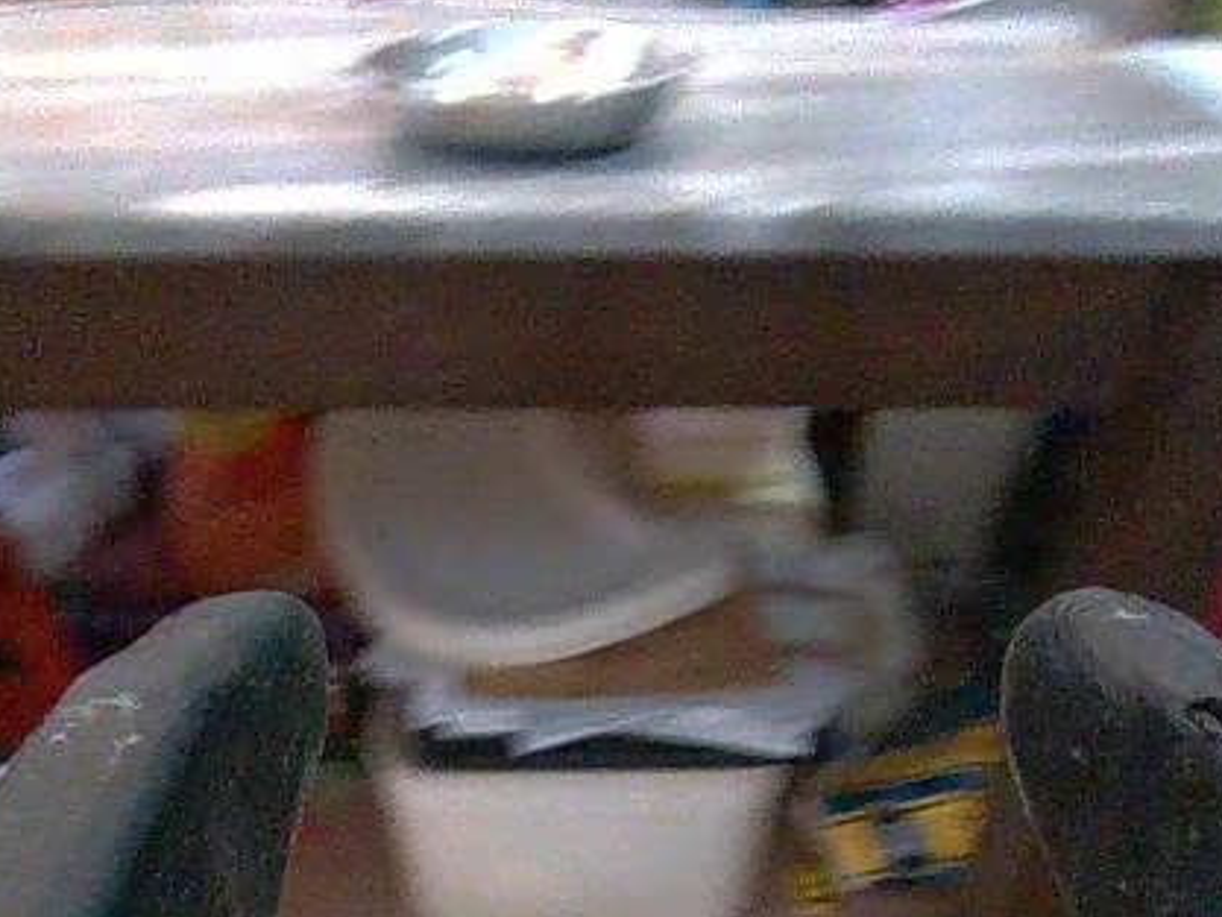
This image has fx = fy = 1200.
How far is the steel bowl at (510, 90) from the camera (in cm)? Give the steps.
Real size ≈ 11.0 cm
Edges: (388, 90), (672, 90)
Size in pixels = 672 - 388 = 284 px
Depth = focal length * real size / size in pixels = 1200 * 11.0 / 284 = 46.5 cm
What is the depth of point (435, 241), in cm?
40.2
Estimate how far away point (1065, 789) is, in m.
0.092
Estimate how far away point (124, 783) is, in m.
0.067
